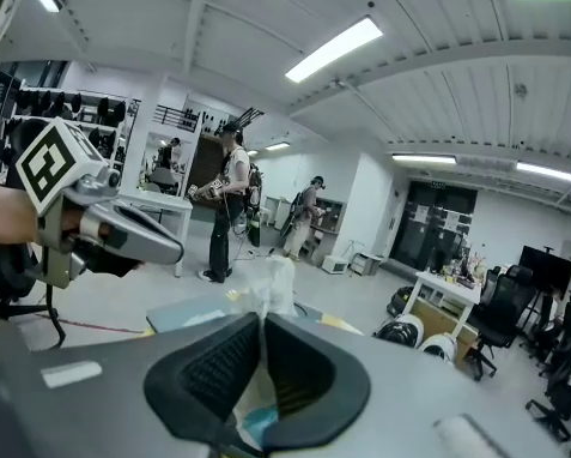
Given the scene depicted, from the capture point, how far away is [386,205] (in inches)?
166.25

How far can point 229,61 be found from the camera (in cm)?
202.6

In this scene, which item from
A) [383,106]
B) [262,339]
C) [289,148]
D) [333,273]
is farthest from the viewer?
[289,148]

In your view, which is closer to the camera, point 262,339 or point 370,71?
point 262,339

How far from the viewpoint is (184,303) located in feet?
1.256

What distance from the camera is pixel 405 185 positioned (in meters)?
4.542

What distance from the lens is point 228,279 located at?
2.034m

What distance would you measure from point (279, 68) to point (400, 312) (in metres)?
3.674

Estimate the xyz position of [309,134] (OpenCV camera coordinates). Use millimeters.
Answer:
(595, -2198, 3962)

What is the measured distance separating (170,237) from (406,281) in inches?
200.18

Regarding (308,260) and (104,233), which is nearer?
(104,233)

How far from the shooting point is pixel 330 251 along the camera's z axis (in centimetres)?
351.3

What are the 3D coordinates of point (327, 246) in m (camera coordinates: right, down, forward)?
(0.817, 0.337, 3.496)

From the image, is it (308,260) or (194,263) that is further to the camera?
(308,260)

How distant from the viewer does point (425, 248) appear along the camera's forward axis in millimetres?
4026

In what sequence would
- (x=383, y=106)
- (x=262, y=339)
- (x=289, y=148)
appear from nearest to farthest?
(x=262, y=339), (x=383, y=106), (x=289, y=148)

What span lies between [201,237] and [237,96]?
2.658 meters

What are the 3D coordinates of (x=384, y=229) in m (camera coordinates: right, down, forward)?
(2.598, 0.022, 4.486)

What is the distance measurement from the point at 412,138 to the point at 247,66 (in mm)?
3257

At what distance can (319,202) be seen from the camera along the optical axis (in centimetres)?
392.0

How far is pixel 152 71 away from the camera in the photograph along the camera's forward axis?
1911mm

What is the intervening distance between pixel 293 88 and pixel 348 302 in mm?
3384

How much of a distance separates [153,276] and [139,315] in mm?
608
